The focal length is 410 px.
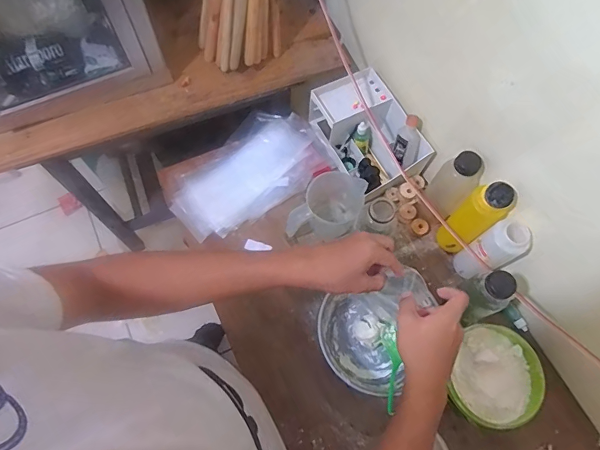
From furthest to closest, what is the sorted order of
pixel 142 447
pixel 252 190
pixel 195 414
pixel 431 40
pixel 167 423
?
pixel 252 190
pixel 431 40
pixel 195 414
pixel 167 423
pixel 142 447

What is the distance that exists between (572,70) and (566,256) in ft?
0.880

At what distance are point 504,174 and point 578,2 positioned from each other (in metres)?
0.257

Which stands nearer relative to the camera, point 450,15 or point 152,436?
point 152,436

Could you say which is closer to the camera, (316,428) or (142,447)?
(142,447)

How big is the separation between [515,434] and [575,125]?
508 millimetres

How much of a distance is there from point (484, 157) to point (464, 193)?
7.6cm

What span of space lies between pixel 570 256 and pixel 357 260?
1.181ft

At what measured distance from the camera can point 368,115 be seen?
0.802 meters

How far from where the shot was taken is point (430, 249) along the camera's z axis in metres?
0.797

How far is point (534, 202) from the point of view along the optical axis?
2.035 feet

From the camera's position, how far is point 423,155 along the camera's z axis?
78.2cm

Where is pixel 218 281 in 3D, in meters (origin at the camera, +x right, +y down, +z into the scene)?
(-0.089, 0.062, 0.455)

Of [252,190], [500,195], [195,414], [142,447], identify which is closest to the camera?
[142,447]

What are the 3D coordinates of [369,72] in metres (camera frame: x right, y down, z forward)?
(0.142, -0.311, 0.841)

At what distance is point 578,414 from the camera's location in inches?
27.40

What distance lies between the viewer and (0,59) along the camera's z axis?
71.2 centimetres

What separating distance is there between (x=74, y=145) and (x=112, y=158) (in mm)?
715

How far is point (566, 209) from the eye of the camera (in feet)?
1.877

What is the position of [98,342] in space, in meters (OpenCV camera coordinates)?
(-0.196, 0.114, 0.402)

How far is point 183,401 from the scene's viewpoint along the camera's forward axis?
0.396 metres

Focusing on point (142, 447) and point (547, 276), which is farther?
point (547, 276)

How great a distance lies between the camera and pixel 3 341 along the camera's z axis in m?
0.293
